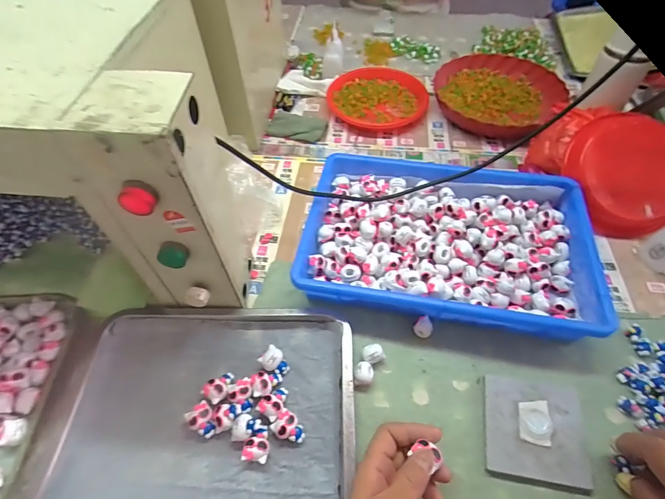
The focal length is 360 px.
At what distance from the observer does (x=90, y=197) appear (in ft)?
1.030

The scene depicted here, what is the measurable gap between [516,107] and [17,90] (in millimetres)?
744

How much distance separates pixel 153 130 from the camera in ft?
0.841

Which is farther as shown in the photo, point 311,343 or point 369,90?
point 369,90

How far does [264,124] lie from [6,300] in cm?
48.2

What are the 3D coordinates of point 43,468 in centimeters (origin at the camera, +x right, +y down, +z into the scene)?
(-29.2, 22.1, 36.8)

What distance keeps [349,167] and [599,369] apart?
411 mm

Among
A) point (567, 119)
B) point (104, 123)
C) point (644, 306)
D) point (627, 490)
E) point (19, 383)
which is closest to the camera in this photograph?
point (104, 123)

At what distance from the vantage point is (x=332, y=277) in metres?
0.475

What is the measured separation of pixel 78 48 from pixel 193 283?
249 millimetres

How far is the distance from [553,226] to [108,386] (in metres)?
0.595

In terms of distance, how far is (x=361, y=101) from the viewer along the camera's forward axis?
732mm

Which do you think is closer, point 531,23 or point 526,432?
point 526,432

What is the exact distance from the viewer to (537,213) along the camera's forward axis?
0.511 m

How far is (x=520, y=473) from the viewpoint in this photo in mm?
358

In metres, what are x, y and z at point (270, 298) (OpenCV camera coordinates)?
(-0.082, 0.066, 0.487)

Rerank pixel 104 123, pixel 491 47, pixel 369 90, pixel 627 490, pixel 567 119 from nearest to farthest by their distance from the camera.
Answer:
pixel 104 123, pixel 627 490, pixel 567 119, pixel 369 90, pixel 491 47

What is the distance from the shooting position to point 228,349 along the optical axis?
0.447 m

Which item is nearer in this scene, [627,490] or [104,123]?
[104,123]

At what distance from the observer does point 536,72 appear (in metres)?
0.720

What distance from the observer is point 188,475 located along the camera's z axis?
0.365m

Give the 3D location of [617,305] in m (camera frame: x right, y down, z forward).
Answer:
(0.369, 0.072, 0.470)

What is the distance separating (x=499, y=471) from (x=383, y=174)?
40.4 centimetres
